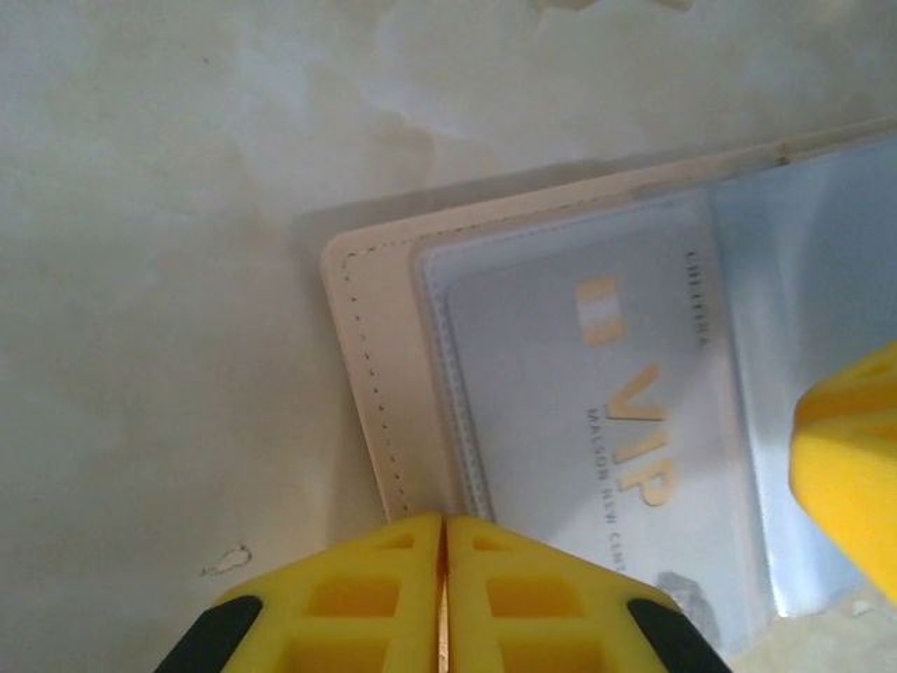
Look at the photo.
How far away is the pale credit card at column 589, row 407 from the hand's fingertips, in centimetres?
3.5 cm.
How far must the end effector travel sideways and vertically to aim directly at the tan card holder at column 365, row 351, in centimetres?
Left by 1.3 cm, up by 3.1 cm.
Work out how far the tan card holder at column 365, row 351 is from the camera's viewpoint. (Unit: centimetres)
8.9 cm.
